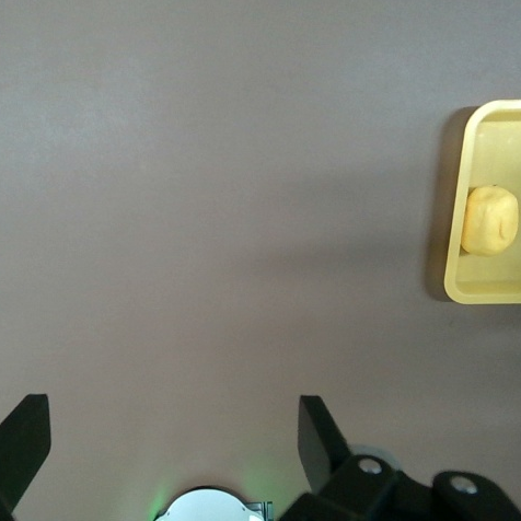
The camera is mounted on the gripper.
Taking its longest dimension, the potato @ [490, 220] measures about 3.5 inches.
